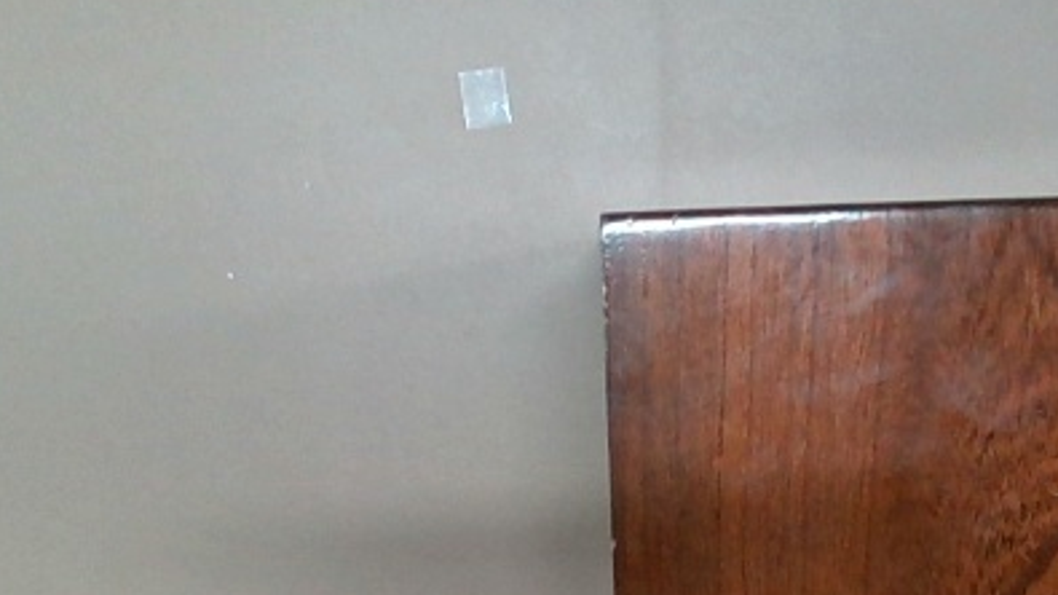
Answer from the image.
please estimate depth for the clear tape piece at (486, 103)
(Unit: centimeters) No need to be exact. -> 55 cm.
